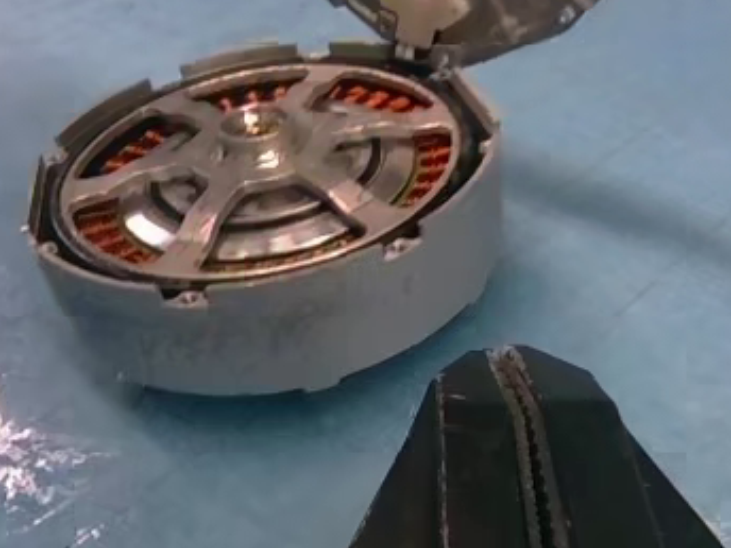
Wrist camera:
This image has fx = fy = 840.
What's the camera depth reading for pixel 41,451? roughly 163 mm
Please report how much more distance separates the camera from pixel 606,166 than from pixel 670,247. roughly 27 mm
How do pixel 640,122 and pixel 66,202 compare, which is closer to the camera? pixel 66,202
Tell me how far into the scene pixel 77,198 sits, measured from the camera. roughly 169 mm
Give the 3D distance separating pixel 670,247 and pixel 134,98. roughly 128 mm
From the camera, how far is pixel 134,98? roughly 200 mm
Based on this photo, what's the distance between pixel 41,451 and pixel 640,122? roughly 166 mm
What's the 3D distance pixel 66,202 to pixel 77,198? roughly 2 mm
